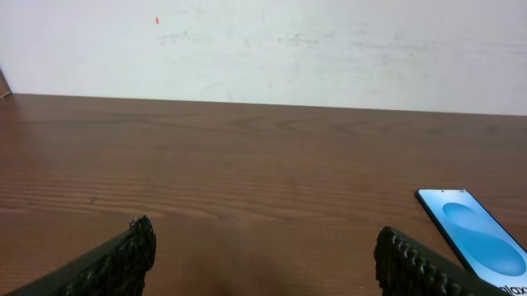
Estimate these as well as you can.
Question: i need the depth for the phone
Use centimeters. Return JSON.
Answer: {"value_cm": 28.3}

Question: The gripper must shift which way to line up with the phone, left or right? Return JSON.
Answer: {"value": "right"}

